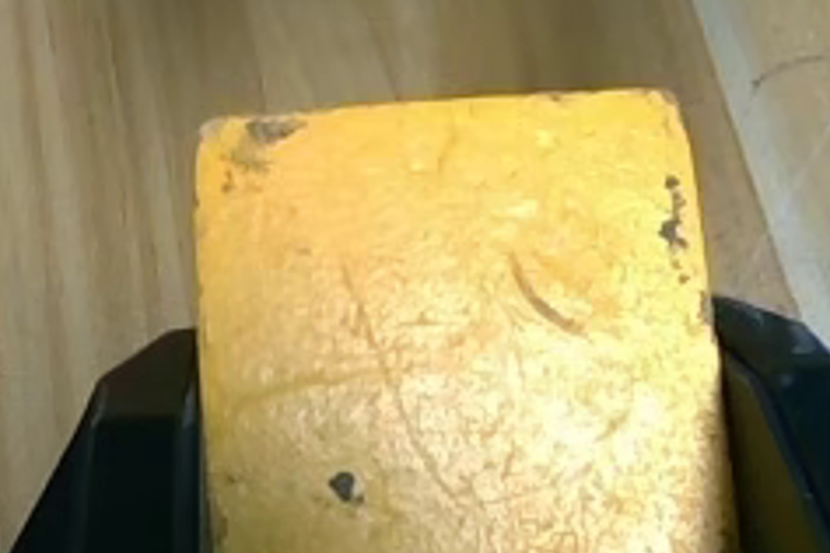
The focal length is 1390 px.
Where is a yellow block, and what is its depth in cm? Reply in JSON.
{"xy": [460, 369], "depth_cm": 10.5}
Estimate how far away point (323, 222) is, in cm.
10.9
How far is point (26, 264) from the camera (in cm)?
25.3
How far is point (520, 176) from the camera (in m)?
0.109
